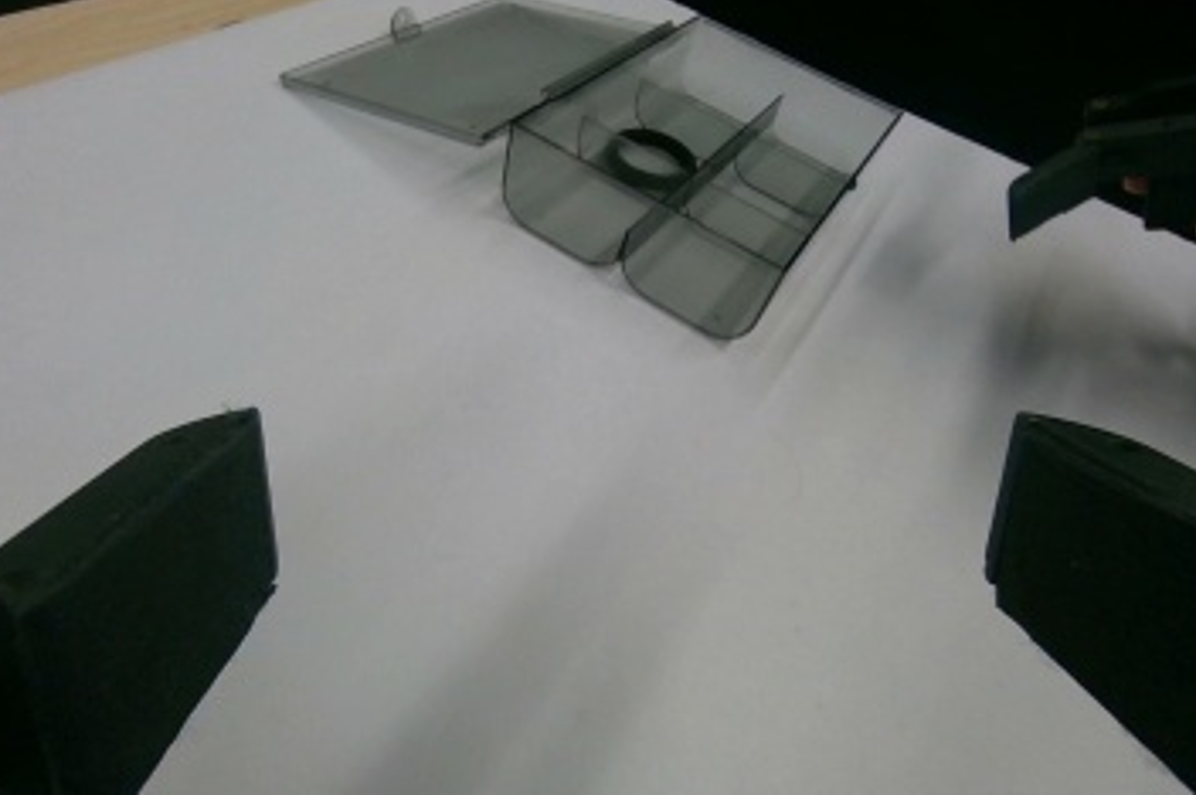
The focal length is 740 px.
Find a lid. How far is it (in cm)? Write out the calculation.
Position in the image: (460, 73)
Edge pixels: (312, 94), (645, 47)
Apparent size = √((645 − 312)² + (94 − 47)²) = 336 px
Actual size ≈ 16.2 cm
Depth = focal length × actual size / apparent size = 740 × 16.2 / 336 = 35.7 cm
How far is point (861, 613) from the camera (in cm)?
23.4
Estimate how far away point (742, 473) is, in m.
0.260
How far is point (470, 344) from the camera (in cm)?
27.1
